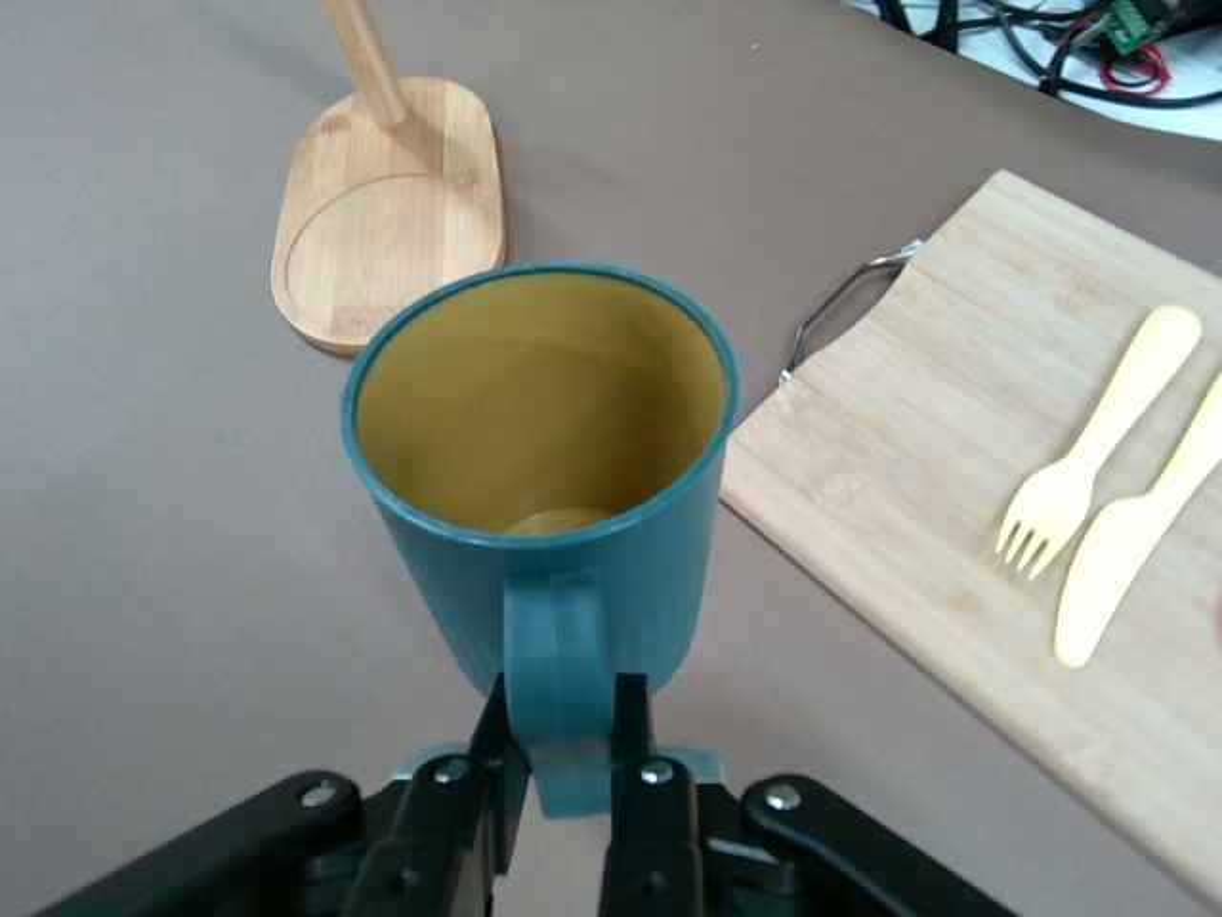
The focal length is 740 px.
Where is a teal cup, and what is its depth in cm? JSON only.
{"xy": [541, 415], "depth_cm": 20.6}
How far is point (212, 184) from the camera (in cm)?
48.3
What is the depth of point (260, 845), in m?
0.10
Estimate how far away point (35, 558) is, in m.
0.37
